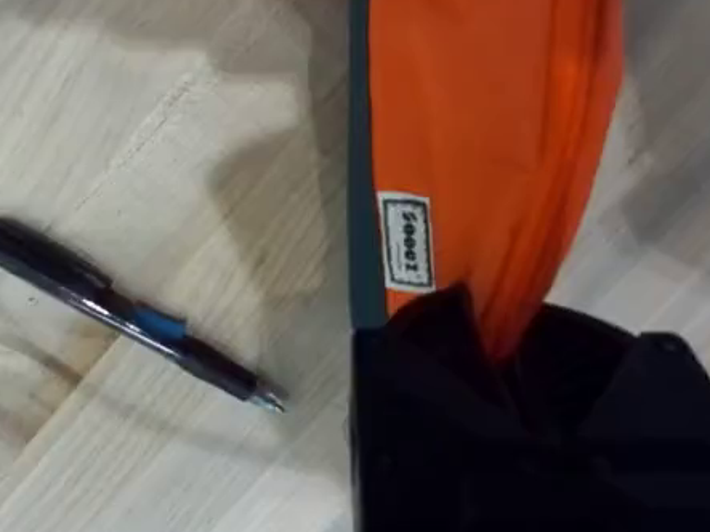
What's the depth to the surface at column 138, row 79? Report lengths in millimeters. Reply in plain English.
Around 216mm.
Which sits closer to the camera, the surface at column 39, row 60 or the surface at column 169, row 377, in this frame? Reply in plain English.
The surface at column 39, row 60 is closer to the camera.
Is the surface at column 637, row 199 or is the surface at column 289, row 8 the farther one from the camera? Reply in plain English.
The surface at column 637, row 199, I'd say.
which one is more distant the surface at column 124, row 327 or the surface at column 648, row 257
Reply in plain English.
It would be the surface at column 648, row 257.
